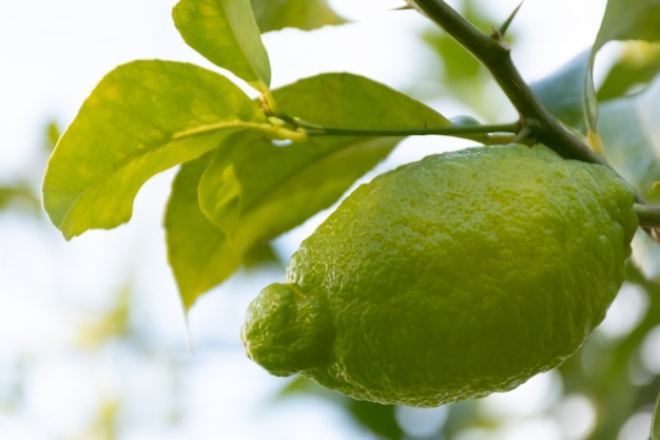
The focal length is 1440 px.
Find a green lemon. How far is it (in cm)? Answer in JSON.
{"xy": [450, 278], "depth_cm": 33.4}
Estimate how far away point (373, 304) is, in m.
0.336
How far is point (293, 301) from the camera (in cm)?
35.1
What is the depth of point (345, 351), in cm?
34.3
